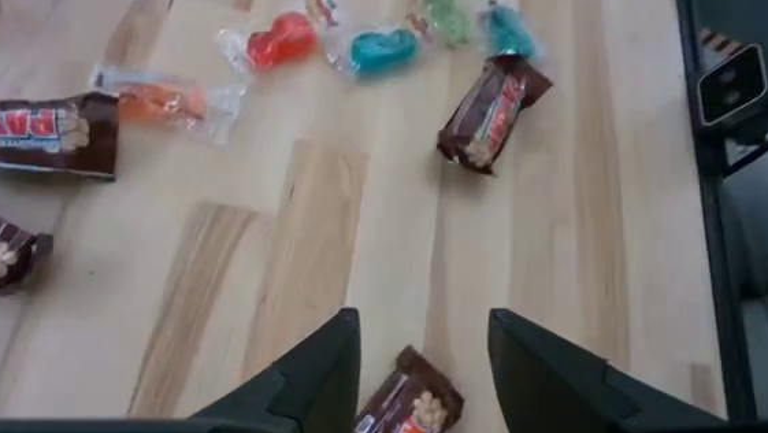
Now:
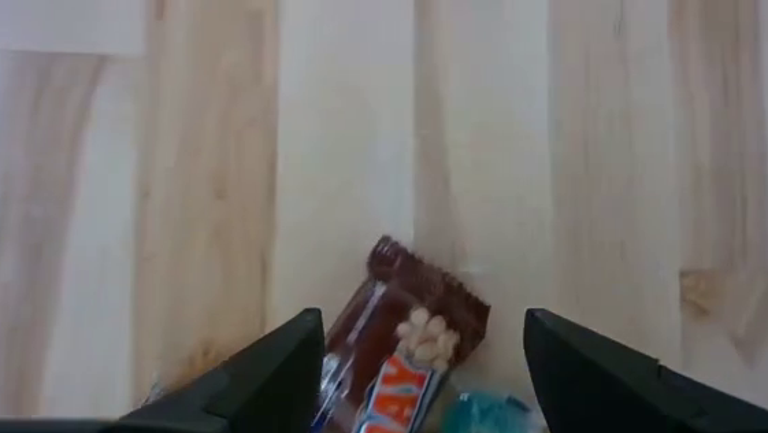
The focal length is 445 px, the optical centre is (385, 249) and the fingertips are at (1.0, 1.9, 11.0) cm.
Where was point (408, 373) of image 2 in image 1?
[417, 429]
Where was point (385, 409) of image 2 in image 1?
out of view
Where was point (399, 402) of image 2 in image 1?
out of view
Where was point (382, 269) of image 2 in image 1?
[406, 365]
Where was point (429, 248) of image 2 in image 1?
[432, 357]
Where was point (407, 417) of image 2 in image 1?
out of view
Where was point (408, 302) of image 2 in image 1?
[420, 387]
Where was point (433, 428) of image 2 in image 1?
out of view
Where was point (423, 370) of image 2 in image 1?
[426, 429]
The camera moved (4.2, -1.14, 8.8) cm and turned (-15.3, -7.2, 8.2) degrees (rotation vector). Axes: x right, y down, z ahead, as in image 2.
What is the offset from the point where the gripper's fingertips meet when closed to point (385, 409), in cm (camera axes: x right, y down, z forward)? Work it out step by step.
In image 1: out of view, so can't triangulate
Estimated depth ≈ 12.4 cm
Right of the camera = (x - centre x) × depth / focal length = (385 - 385) × 12.4 / 445 = 0.0 cm
Down from the camera = (y - centre y) × depth / focal length = (409 - 249) × 12.4 / 445 = 4.5 cm
From the fingertips = (right, down, depth) - fingertips = (0.0, 4.5, 12.4) - (1.0, 1.9, 11.0) = (-1.0, 2.6, 1.4) cm
Would closing now pinch that exact spot? no
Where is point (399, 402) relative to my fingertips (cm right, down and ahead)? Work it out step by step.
In image 1: out of view, so can't triangulate
Estimated depth ≈ 12.5 cm
Right of the camera = (x - centre x) × depth / focal length = (399 - 385) × 12.5 / 445 = 0.4 cm
Down from the camera = (y - centre y) × depth / focal length = (402 - 249) × 12.5 / 445 = 4.3 cm
From the fingertips = (right, down, depth) - fingertips = (0.4, 4.3, 12.5) - (1.0, 1.9, 11.0) = (-0.6, 2.4, 1.5) cm
Would closing now pinch that exact spot? no
